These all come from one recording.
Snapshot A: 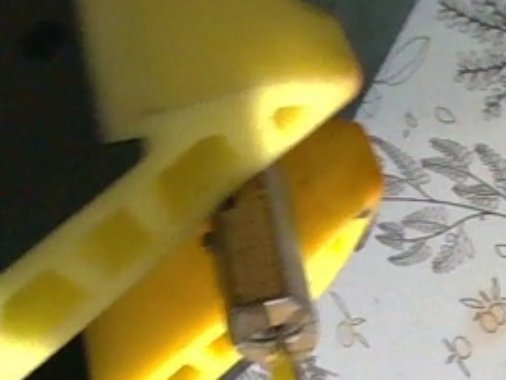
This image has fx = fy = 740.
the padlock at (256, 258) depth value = 97 mm
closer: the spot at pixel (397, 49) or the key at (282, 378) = the key at (282, 378)
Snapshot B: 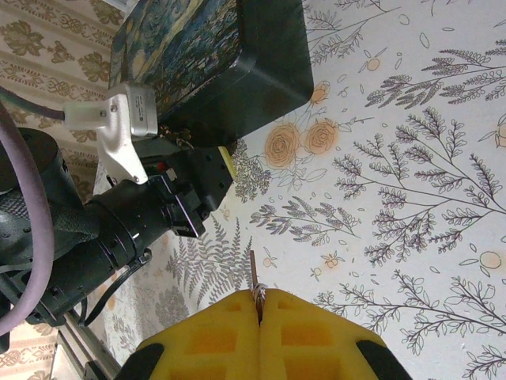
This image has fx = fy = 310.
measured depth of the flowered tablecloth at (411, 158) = 197 mm
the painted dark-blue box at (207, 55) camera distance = 228 mm
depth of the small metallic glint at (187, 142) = 300 mm
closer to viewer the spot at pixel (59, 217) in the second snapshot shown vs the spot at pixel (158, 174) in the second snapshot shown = the spot at pixel (59, 217) in the second snapshot shown
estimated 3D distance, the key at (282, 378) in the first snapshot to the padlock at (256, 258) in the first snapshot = 20 mm
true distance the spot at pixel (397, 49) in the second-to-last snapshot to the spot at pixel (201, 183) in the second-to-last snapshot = 115 mm
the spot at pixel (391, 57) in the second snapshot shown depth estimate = 216 mm
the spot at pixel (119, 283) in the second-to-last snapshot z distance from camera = 96 mm
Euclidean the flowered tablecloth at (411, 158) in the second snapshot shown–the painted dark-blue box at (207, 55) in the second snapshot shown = 160 mm
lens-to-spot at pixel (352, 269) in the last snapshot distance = 215 mm
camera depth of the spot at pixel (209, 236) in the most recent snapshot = 335 mm
